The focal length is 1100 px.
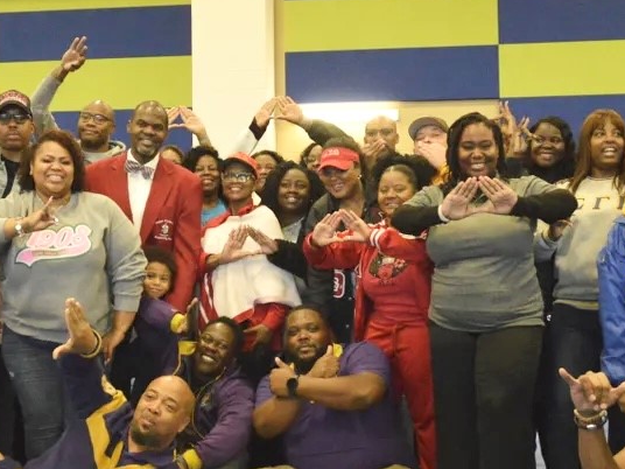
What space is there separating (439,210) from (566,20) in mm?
6542

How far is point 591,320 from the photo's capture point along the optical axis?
4742mm

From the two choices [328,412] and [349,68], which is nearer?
[328,412]

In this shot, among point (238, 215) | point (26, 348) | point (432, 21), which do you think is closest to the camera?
point (26, 348)

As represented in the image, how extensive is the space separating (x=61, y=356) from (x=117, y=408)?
29cm

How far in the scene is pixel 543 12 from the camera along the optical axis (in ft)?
34.7

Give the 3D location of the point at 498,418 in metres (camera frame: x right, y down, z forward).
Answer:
(0.75, 0.75, 4.51)

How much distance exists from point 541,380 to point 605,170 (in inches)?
38.2

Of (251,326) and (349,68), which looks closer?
(251,326)

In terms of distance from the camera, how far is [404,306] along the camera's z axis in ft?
16.2

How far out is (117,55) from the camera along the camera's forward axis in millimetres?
10935

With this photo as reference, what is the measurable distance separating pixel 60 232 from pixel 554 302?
2.16 metres

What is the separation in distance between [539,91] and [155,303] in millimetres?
6638

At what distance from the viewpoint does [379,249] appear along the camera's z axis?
4.97 m

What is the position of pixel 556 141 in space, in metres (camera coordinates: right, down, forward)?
(1.18, -0.45, 5.39)

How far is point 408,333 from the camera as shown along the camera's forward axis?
4.90m

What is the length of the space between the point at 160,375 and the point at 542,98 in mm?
6658

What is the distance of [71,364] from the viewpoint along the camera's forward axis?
4.09 meters

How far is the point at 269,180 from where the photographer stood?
5795mm

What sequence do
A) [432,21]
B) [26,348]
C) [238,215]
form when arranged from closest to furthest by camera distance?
[26,348] < [238,215] < [432,21]

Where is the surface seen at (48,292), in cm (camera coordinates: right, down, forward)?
(-109, 24, 449)

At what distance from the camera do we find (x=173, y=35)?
35.8 feet

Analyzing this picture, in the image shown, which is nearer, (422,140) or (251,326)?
(251,326)
